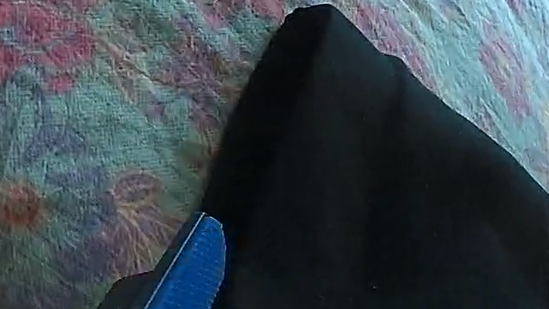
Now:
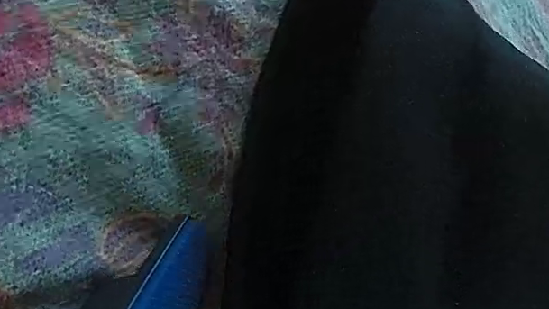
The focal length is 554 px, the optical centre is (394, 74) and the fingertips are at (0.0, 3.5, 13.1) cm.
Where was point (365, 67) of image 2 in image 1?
[307, 99]
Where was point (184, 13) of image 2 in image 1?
[186, 47]
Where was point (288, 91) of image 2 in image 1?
[262, 113]
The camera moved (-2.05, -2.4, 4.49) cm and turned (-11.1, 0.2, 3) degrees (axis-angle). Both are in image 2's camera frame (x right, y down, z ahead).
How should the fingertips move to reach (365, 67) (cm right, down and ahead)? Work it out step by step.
Match in image 1: (307, 99)
Lens distortion: small
With the camera's turn undone = (307, 99) rotated by (11.1, -0.2, -3) degrees = (303, -4)
Shift in y = -4 - 67 = -71 px
Pixels from centre = -4 - 74 = -78 px
Depth = (focal length × move down - pixels from centre × move ahead) / shift = (554 × (-2.4) - (-78) × 4.49) / (-71) = (-1329.6 - (-350.22)) / (-71) = -979.38 / (-71) = 13.8 cm
Right of the camera = (x - centre x) × depth / focal length = (365 - 394) × 13.8 / 554 = -0.7 cm
Down from the camera = (y - centre y) × depth / focal length = (67 - 74) × 13.8 / 554 = -0.2 cm
From the fingertips = (right, down, depth) - fingertips = (-0.7, -0.2, 13.8) - (0.0, 3.5, 13.1) = (-0.7, -3.7, 0.7) cm
Between the fingers? no
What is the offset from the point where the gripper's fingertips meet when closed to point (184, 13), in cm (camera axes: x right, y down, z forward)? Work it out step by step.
Match in image 1: (186, 47)
Lens distortion: large, but it has little effect on this depth
With the camera's turn undone = (186, 47) rotated by (11.1, -0.2, -3) degrees = (174, -52)
Shift in y = -52 - 13 = -65 px
Pixels from centre = -52 - 74 = -126 px
Depth = (focal length × move down - pixels from centre × move ahead) / shift = (554 × (-2.4) - (-126) × 4.49) / (-65) = (-1329.6 - (-565.74)) / (-65) = -763.86 / (-65) = 11.8 cm
Right of the camera ≈ -4.7 cm
Down from the camera ≈ -1.4 cm
From the fingertips = (right, down, depth) - fingertips = (-4.7, -1.4, 11.8) - (0.0, 3.5, 13.1) = (-4.7, -4.9, -1.3) cm
Between the fingers? no
